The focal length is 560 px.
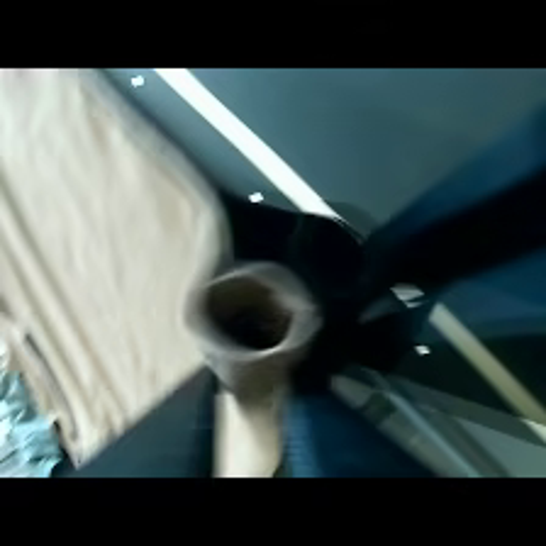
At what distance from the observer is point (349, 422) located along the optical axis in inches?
4.71

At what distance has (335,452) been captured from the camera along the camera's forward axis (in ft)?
0.36

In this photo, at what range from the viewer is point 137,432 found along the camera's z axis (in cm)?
11.5

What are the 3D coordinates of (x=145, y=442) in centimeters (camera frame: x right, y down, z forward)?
(-1.8, 2.7, 11.0)

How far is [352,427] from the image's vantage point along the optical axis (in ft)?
0.39

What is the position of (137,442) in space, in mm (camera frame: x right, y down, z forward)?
(-20, 28, 110)

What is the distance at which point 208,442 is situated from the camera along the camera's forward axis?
138 mm

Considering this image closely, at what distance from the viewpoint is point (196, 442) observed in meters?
0.12

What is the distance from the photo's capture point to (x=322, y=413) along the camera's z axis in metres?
0.12

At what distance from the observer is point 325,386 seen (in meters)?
0.14

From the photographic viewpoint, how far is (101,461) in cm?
10.3

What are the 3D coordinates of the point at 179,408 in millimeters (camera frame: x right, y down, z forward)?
(-13, 24, 127)
